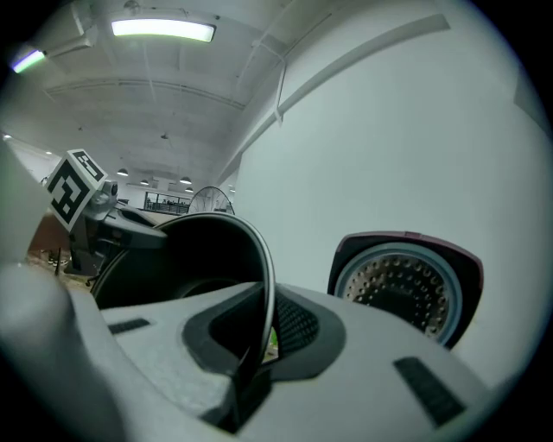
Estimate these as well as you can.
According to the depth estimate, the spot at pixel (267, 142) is 3.6 ft from the camera.
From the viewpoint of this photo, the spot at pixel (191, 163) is 14.3 ft away.
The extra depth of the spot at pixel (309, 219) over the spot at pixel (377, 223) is 0.8 ft.
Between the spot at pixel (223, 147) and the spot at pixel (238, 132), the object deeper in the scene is the spot at pixel (223, 147).
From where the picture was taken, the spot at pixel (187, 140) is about 10.5 ft away.
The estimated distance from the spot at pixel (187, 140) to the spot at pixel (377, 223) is 15.4 ft.
